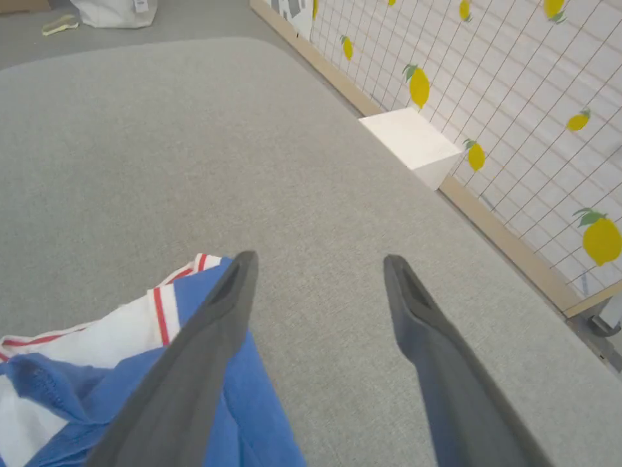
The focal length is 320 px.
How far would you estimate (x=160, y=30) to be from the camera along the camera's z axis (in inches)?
54.00

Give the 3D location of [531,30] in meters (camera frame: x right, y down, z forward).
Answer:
(0.453, -0.417, 0.639)

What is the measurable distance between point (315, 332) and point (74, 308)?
19.5cm

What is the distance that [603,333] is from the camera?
727 mm

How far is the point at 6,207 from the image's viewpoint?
30.1 cm

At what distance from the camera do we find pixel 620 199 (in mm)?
613

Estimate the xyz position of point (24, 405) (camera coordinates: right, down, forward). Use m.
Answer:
(-0.180, 0.108, 0.192)

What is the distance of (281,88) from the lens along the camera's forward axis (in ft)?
1.614

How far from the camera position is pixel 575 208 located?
687mm

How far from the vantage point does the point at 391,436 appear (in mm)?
229

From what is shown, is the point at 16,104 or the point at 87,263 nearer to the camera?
the point at 87,263

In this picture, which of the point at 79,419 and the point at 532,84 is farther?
the point at 532,84

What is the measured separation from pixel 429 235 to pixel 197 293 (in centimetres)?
25.2

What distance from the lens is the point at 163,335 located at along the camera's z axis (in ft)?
0.737

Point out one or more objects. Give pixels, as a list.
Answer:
- garment (89, 363)

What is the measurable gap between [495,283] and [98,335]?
0.368 m

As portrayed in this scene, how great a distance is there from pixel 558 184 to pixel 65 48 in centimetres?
179.6

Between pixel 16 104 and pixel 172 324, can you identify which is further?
pixel 16 104
